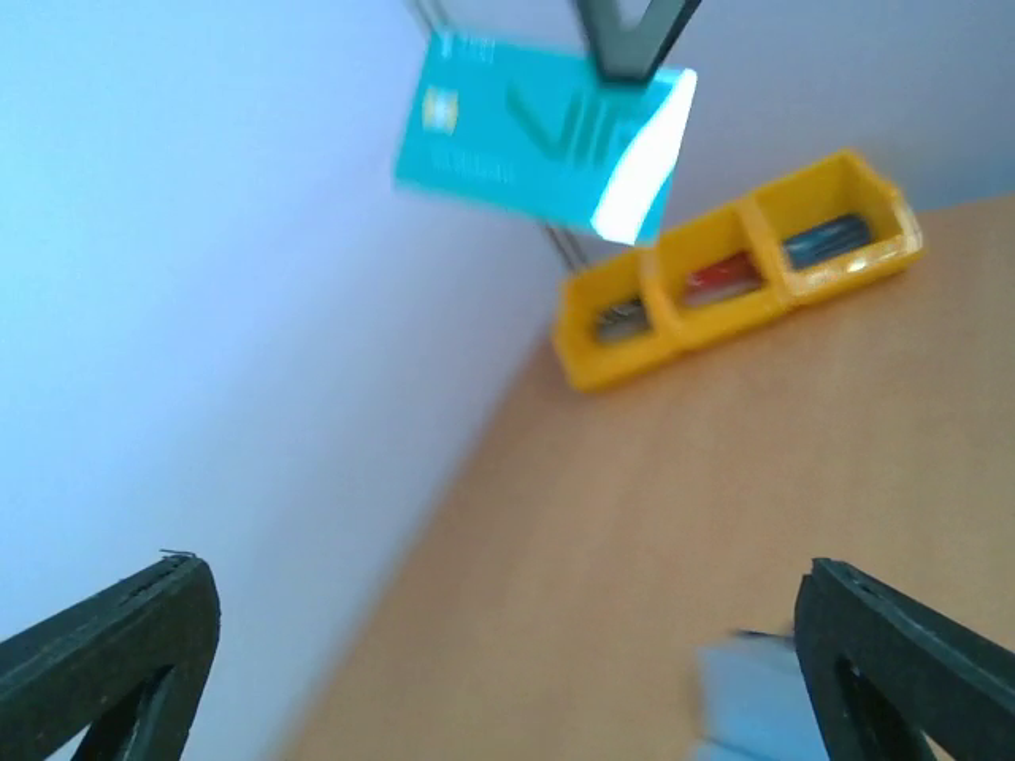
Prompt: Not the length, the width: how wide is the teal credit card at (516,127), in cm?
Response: 4.9 cm

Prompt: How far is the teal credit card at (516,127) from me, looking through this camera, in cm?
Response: 18.7 cm

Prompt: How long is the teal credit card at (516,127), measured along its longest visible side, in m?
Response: 0.084 m

